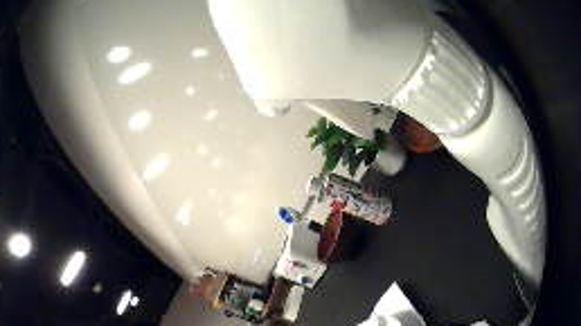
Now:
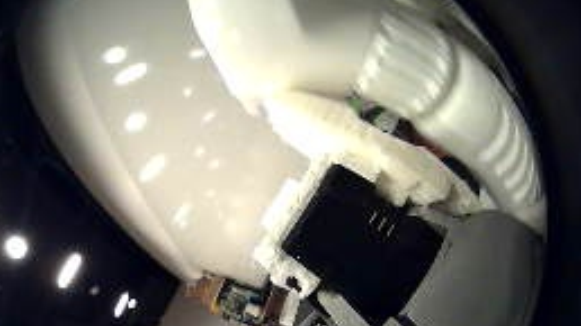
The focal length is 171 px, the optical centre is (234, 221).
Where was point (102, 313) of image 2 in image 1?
[104, 312]
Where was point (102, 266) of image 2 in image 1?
[104, 264]
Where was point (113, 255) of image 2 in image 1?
[116, 253]
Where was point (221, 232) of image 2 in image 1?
[225, 228]
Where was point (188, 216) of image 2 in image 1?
[189, 215]
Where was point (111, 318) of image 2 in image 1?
[113, 316]
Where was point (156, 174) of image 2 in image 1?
[160, 172]
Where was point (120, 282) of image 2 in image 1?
[122, 280]
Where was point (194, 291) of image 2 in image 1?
[197, 288]
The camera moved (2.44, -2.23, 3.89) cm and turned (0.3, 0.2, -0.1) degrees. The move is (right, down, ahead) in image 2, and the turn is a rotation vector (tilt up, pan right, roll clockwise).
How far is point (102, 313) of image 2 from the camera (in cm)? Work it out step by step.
Same point in image 1: (104, 312)
Lens distortion: too large to triangulate
Estimated depth ≈ 329.6 cm
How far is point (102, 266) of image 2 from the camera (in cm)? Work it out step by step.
Same point in image 1: (104, 264)
Lens distortion: too large to triangulate
Estimated depth ≈ 329.0 cm
